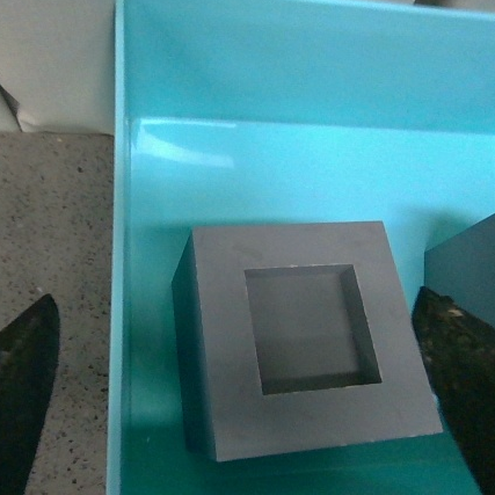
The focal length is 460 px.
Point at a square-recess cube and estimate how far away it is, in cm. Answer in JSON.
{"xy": [303, 339], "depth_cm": 18.9}
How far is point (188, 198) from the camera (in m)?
0.291
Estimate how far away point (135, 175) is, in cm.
29.2
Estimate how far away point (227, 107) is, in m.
0.303
